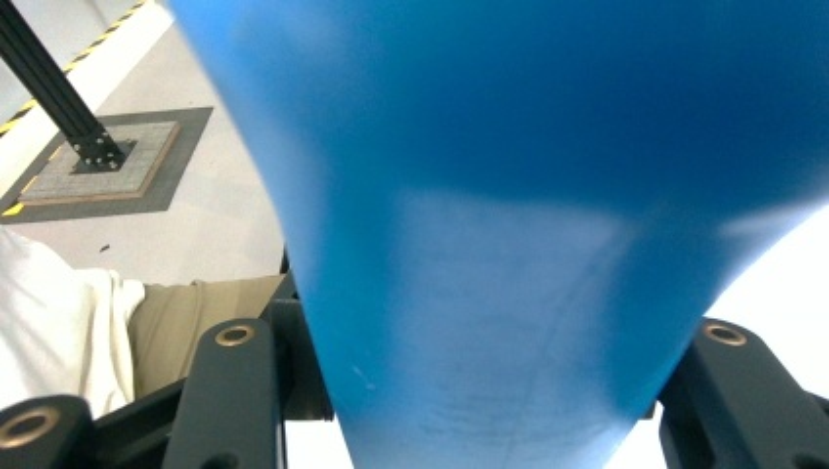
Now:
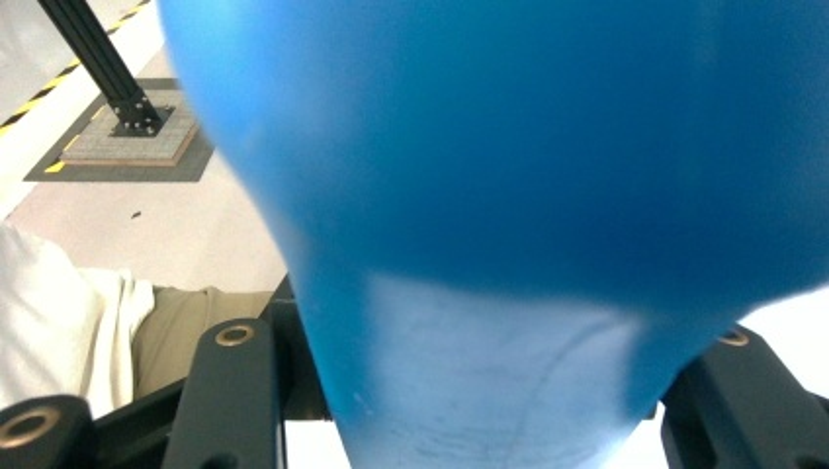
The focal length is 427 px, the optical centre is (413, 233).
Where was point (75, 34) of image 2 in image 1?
[29, 72]
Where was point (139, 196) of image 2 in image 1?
[106, 230]
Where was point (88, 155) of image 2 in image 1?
[49, 194]
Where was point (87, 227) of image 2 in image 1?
hidden
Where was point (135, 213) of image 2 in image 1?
[104, 247]
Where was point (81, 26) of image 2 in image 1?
[33, 62]
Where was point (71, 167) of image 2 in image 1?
[31, 207]
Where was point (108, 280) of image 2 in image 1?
[97, 275]
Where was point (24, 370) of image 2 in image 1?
[29, 346]
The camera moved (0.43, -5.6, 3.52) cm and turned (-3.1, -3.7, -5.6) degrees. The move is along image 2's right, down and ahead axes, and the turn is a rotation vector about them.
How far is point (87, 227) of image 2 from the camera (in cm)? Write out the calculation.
In image 1: hidden, so can't triangulate
Depth by eye ~ 124.7 cm
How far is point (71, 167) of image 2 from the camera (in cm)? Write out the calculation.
In image 1: (31, 207)
Lens distortion: small
Without the rotation = (31, 207) rotated by (3.1, 3.7, 5.6) degrees = (81, 152)
Shift in y = 152 - 167 = -15 px
Pixels from centre = 152 - 233 = -81 px
Depth = (focal length * move down - pixels from centre * move ahead) / shift = (427 * (-5.6) - (-81) * 3.52) / (-15) = (-2391.2 - (-285.12)) / (-15) = -2106.08 / (-15) = 140.4 cm
